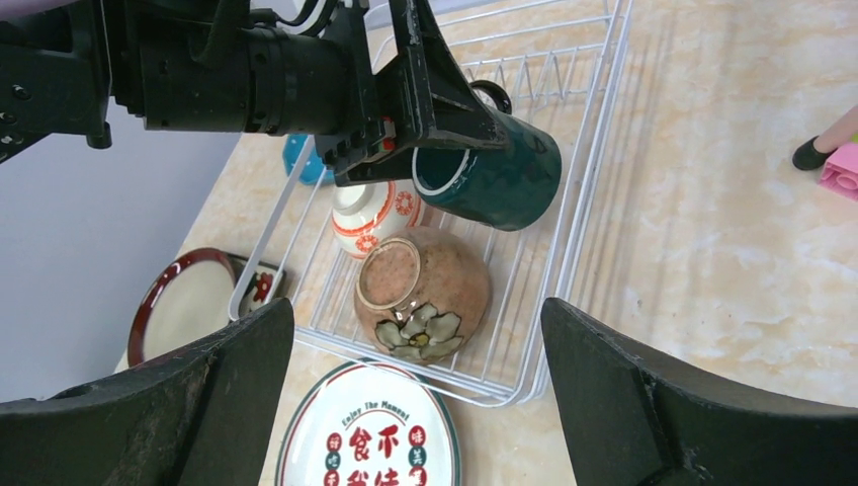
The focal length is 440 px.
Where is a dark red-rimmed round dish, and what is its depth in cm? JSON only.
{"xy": [200, 255], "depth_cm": 63.7}
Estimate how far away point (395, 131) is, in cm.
25.1
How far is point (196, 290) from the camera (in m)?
0.655
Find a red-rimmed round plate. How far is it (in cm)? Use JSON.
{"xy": [370, 434], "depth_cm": 41.2}
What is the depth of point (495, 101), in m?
0.366
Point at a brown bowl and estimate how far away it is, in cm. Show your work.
Position in the image: (421, 289)
Edges: (397, 357), (444, 232)
Span in the image = √((444 − 397)² + (357 − 232)²) = 134 px
Actual span ≈ 11.5 cm
Depth = focal length × actual span / span in the image = 440 × 11.5 / 134 = 37.8 cm
